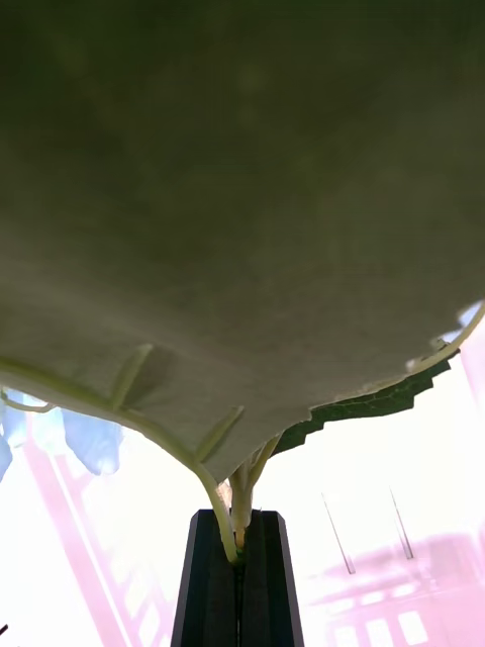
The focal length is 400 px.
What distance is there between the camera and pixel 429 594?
30.4 cm

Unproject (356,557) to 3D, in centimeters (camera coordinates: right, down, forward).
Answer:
(9.3, 18.8, 31.5)

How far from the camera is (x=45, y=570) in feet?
1.140

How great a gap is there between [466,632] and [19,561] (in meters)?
0.362

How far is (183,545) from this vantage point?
1.063ft

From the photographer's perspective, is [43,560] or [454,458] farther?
[43,560]

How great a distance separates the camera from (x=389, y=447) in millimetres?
302

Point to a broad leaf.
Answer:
(243, 221)

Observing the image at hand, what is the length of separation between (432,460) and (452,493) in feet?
0.099

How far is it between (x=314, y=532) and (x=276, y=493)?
44mm

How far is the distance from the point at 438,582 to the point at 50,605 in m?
0.332

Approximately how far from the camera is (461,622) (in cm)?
28.3

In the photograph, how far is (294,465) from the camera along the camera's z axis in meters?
0.310

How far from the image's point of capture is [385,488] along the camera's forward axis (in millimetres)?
306

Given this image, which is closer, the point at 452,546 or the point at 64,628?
the point at 452,546

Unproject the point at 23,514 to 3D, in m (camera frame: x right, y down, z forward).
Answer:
(-0.188, 0.166, 0.341)

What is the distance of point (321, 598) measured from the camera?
31.9cm

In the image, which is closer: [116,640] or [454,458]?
[116,640]
